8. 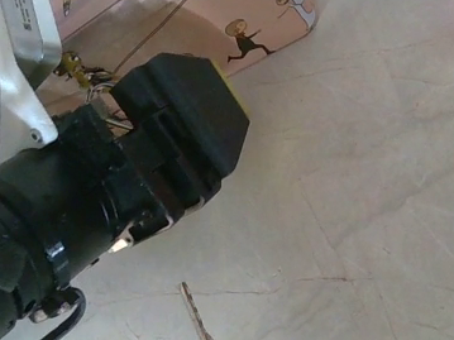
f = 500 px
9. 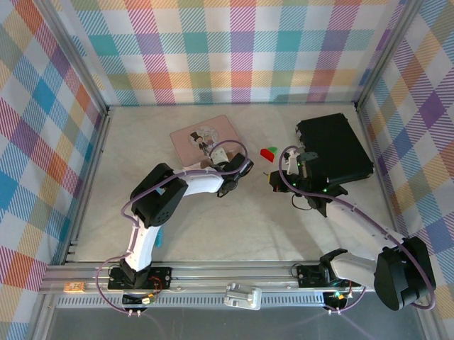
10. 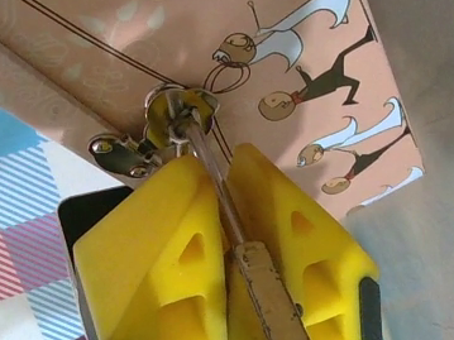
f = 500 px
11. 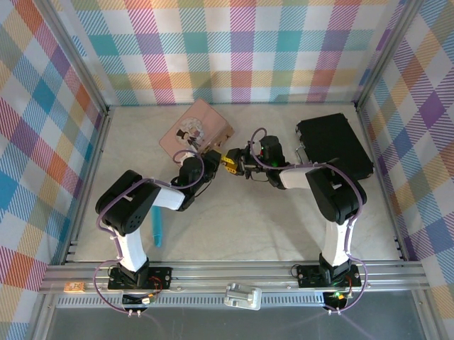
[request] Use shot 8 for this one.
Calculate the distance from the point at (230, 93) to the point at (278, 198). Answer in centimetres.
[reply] 6.1
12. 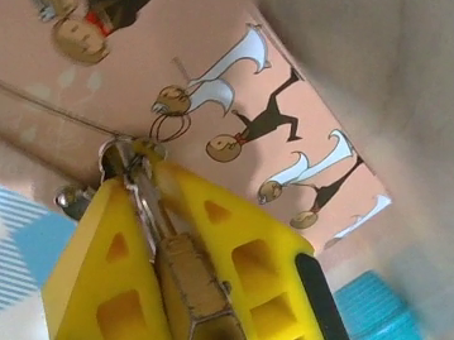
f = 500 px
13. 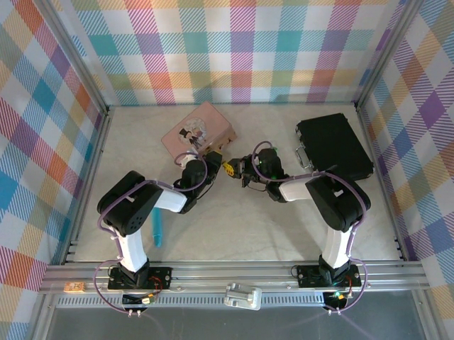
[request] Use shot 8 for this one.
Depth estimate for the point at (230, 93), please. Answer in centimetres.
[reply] 24.0
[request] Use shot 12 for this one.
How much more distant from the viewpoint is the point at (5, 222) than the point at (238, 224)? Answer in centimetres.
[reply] 57.4
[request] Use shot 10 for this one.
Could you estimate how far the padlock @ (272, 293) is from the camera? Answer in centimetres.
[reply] 8.9
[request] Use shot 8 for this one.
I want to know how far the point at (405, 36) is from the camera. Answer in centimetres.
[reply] 25.1
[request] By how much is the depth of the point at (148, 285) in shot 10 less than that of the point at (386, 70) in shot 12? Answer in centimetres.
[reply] 12.1
